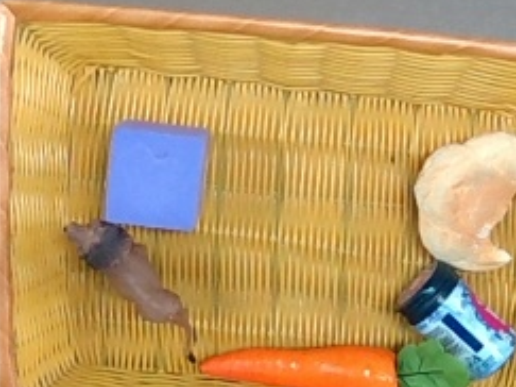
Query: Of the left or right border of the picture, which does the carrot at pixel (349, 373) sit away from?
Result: Left.
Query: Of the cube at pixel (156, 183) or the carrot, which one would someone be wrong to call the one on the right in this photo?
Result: The cube.
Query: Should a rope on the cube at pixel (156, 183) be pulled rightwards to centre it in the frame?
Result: Yes.
